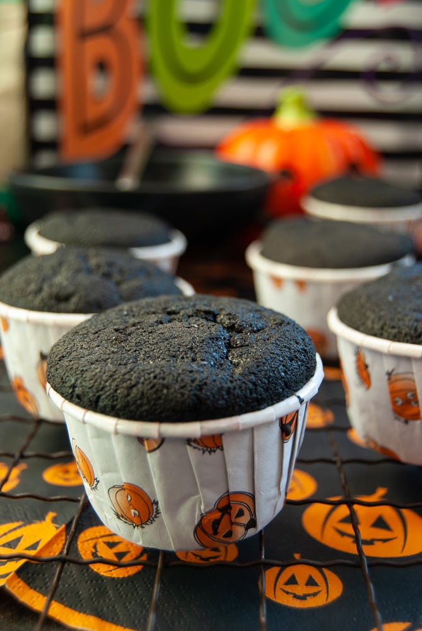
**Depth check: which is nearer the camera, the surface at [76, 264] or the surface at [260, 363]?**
surface at [260, 363]

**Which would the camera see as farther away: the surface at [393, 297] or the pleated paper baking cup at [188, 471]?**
surface at [393, 297]

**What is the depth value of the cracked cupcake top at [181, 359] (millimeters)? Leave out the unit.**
282

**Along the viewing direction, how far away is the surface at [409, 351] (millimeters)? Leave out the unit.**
307

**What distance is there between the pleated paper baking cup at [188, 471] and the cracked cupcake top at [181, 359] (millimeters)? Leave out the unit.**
32

